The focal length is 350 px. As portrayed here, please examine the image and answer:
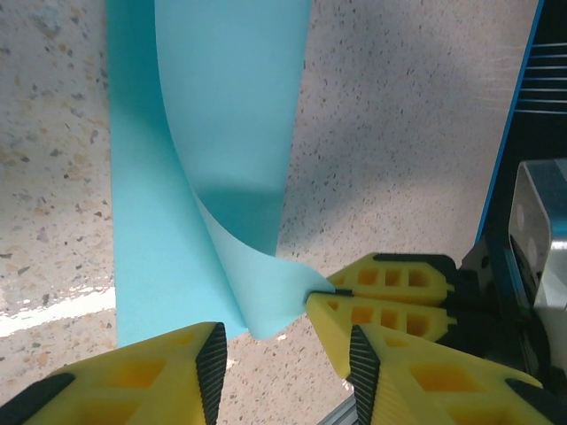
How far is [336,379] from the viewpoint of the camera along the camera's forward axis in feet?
1.068

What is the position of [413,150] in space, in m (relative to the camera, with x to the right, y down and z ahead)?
(0.124, -0.058, 0.328)

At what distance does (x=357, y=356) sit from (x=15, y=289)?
0.379 ft

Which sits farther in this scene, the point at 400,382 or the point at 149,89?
the point at 149,89

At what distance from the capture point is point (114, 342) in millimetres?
149

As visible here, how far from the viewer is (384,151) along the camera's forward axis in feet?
0.936

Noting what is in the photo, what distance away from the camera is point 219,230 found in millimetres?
163

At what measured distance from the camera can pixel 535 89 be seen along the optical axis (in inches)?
23.12

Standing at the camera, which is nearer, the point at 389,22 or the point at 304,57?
the point at 304,57

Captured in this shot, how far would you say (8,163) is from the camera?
108 millimetres

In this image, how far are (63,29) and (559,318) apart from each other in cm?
19.1

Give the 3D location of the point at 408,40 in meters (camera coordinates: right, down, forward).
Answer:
(0.099, -0.136, 0.270)

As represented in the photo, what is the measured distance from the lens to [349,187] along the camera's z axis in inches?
10.20

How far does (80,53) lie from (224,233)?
3.49 inches

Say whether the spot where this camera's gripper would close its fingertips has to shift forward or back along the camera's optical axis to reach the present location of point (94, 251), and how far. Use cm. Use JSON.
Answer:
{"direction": "forward", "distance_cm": 4.1}

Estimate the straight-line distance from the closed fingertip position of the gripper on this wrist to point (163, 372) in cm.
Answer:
3.7

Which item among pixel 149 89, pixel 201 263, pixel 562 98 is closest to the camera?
pixel 149 89

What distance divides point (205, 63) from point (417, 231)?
31.6 centimetres

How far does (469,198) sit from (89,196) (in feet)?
1.715

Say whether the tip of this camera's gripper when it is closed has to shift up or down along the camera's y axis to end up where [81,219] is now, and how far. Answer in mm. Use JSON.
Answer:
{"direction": "up", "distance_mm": 32}

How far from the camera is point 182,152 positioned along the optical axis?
0.495ft

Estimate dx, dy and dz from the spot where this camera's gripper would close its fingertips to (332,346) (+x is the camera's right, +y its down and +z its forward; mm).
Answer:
(22, 28, 66)

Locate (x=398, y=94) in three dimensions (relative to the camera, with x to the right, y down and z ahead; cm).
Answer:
(9.3, -9.6, 27.9)

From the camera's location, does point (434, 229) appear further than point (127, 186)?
Yes

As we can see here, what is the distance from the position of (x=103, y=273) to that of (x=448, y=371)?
0.127 metres

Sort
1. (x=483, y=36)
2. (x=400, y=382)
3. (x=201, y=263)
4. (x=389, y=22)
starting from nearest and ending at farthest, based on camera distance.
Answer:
1. (x=400, y=382)
2. (x=201, y=263)
3. (x=389, y=22)
4. (x=483, y=36)

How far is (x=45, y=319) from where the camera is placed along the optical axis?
4.98 inches
